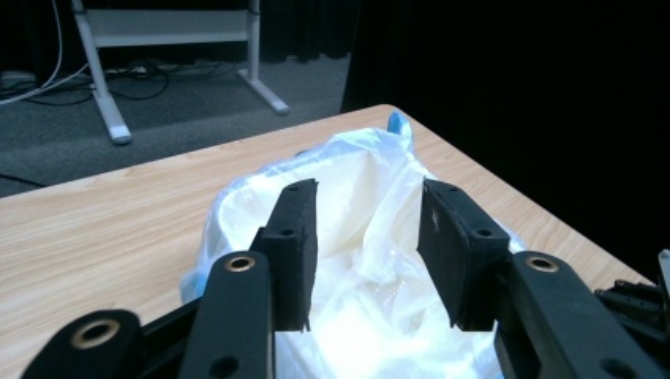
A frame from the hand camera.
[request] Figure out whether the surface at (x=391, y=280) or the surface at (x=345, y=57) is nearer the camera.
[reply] surface at (x=391, y=280)
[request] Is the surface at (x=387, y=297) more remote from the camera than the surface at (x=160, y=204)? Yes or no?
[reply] No
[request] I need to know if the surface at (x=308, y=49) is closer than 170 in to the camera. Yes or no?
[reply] Yes
